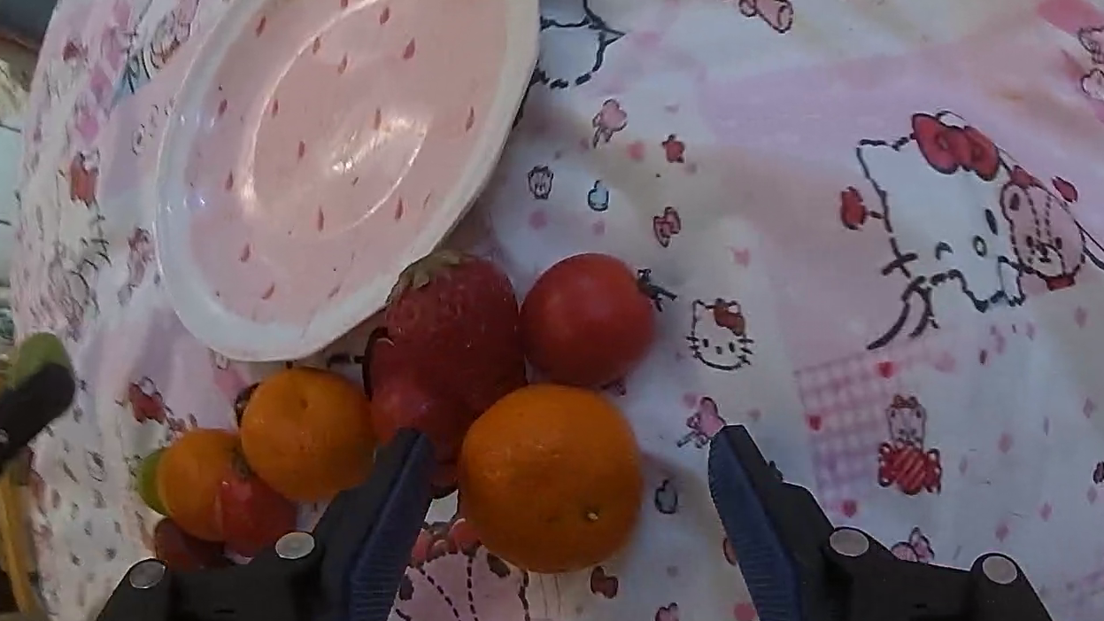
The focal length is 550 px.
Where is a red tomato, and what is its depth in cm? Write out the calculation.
Pixel: (586, 319)
Edges: (539, 369), (634, 274)
Size in pixels = √((634 − 539)² + (369 − 274)²) = 134 px
Actual size ≈ 3.1 cm
Depth = focal length × actual size ÷ size in pixels = 550 × 3.1 ÷ 134 = 12.7 cm
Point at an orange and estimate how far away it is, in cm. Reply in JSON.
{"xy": [552, 483], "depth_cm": 10.4}
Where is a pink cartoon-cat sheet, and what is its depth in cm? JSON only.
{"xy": [921, 71], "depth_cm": 11.4}
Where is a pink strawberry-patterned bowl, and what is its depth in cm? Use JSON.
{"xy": [345, 111], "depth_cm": 19.5}
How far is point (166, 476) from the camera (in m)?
0.154
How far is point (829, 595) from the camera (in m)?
0.062
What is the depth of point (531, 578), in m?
0.128
